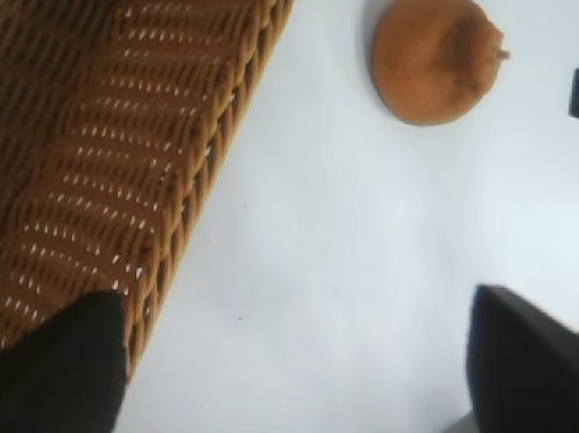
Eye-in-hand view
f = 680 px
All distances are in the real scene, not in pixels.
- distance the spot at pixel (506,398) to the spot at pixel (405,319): 41.4 cm.
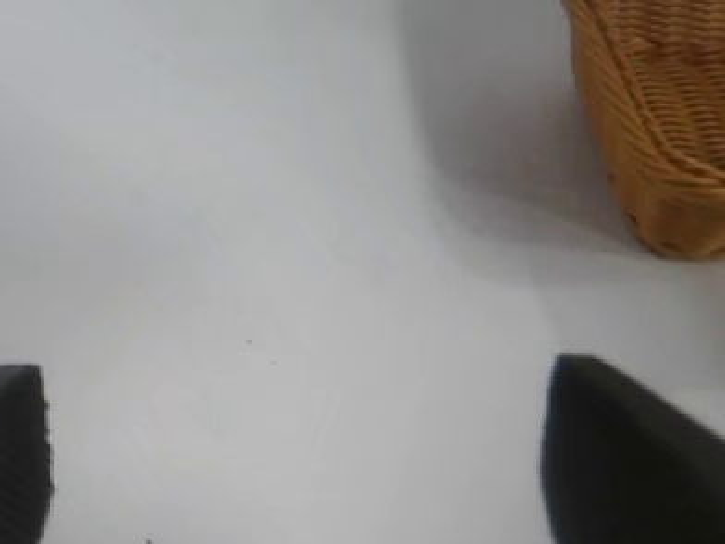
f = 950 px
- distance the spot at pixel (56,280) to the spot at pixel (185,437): 10.3 cm.
